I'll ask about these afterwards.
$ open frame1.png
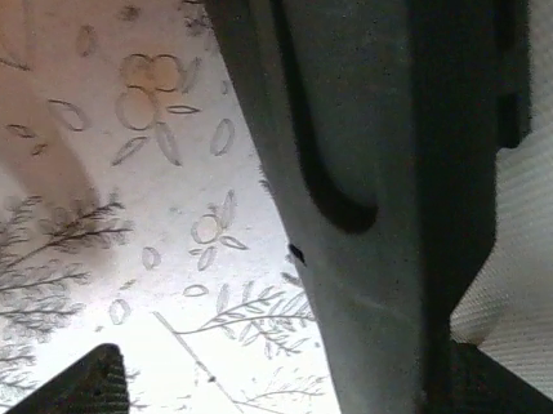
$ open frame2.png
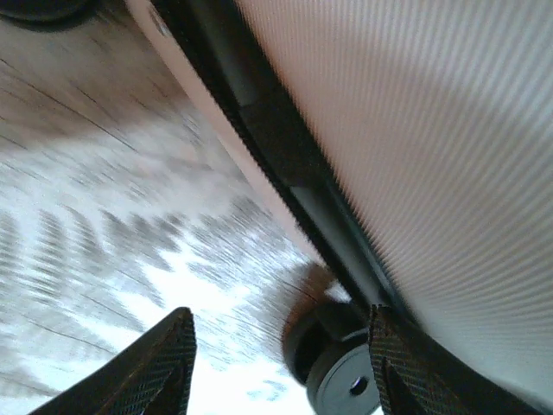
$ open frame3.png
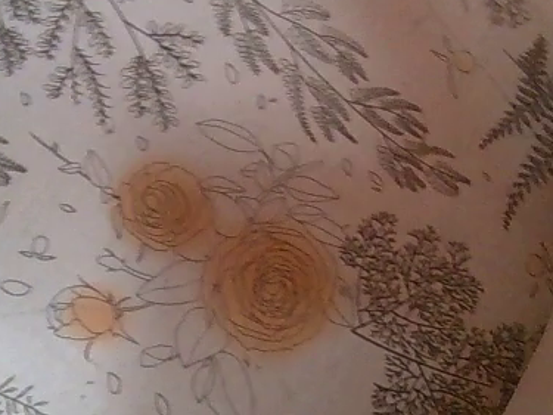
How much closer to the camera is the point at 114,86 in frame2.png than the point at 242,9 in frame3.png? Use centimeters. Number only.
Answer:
2.5
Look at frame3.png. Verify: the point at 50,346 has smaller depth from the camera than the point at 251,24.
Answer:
yes
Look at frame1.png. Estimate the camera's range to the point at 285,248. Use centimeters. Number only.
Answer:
14.8
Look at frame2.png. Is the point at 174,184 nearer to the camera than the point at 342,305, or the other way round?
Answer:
point at 174,184
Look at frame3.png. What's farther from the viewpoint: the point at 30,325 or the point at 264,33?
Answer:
point at 264,33
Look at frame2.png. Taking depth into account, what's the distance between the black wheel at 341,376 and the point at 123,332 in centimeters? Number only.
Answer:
12.2
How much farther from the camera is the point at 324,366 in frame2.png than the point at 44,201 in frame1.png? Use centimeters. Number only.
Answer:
8.1
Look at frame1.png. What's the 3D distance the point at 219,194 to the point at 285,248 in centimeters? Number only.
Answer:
3.1
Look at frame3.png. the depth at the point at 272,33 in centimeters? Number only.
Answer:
18.9
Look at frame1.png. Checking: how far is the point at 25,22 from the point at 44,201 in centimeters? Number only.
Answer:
3.5
